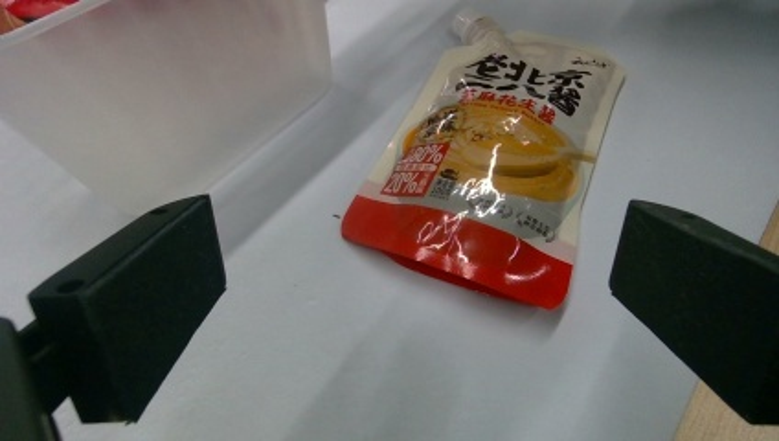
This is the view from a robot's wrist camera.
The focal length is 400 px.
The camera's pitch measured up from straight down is 34 degrees.
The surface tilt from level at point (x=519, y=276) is 16 degrees.
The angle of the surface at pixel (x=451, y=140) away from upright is 75 degrees.
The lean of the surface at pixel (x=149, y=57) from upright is 8 degrees.
